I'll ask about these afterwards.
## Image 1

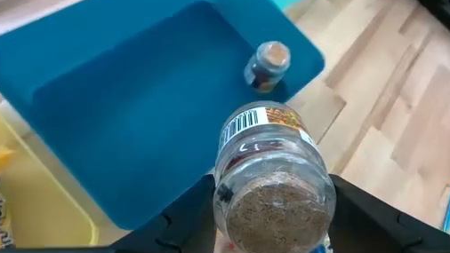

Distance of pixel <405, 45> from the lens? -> Pixel <405, 45> sits 440 mm from the camera.
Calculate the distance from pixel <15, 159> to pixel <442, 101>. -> The segment joining pixel <15, 159> and pixel <442, 101> has a length of 546 mm.
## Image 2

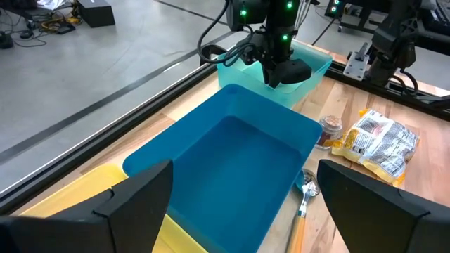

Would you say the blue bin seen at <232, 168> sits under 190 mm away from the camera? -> no
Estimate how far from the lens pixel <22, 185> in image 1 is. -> The camera is separated from pixel <22, 185> in image 1 by 261 mm.
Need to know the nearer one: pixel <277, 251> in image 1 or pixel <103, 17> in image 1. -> The nearer to the camera, of pixel <277, 251> in image 1 and pixel <103, 17> in image 1, is pixel <277, 251> in image 1.
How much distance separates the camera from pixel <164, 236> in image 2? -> From the lens, pixel <164, 236> in image 2 is about 270 mm away.
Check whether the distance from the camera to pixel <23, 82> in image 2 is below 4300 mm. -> yes
